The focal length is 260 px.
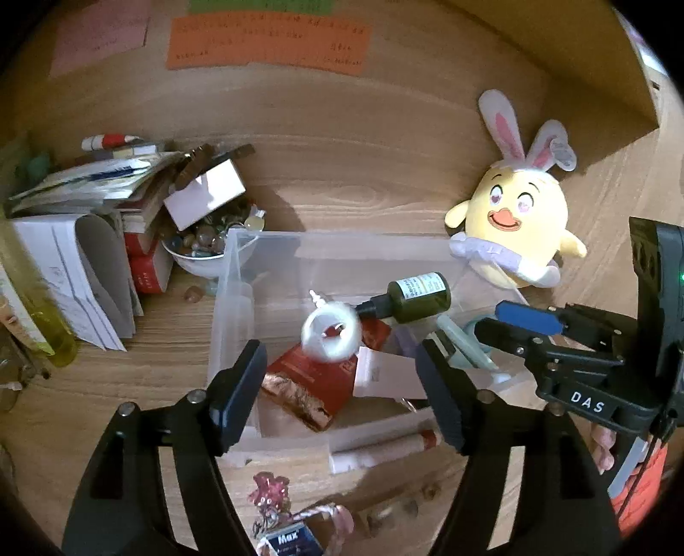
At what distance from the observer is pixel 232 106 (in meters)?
0.21

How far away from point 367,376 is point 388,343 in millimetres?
74

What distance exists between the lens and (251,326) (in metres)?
0.22

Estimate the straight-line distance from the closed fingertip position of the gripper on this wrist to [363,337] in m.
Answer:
0.09

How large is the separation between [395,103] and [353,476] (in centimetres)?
36.4

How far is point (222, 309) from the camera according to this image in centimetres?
13.9

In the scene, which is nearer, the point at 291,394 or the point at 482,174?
the point at 291,394

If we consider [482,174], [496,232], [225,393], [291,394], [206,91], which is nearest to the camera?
[225,393]

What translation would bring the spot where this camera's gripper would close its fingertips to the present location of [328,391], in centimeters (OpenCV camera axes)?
(-0.9, 4.1, 3.2)

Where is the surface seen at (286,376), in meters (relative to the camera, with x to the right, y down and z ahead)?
(-0.036, 0.066, 0.162)

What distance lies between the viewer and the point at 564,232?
0.817 ft

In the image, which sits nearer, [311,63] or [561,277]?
[311,63]

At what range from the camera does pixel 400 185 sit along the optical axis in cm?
33.7

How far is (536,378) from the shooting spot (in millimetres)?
106

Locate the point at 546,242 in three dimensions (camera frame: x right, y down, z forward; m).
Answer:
(0.260, -0.044, 0.257)

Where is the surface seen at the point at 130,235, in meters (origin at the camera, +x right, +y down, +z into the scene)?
(-0.174, -0.034, 0.164)

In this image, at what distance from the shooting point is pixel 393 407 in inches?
7.48

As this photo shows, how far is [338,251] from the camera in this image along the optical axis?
231 millimetres

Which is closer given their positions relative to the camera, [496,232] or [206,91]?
[206,91]

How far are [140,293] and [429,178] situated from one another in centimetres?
38.5

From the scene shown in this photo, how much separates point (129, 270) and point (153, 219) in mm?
51

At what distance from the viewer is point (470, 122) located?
0.29m

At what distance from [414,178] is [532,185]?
0.16 metres

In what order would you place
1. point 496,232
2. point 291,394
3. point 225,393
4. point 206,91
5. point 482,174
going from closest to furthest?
point 225,393, point 291,394, point 206,91, point 496,232, point 482,174

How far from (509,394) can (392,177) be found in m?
0.30

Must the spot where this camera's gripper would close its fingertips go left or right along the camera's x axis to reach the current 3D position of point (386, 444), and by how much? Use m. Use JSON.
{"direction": "right", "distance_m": 0.032}

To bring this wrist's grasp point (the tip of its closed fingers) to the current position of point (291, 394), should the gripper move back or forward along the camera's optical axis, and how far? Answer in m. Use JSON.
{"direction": "forward", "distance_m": 0.025}
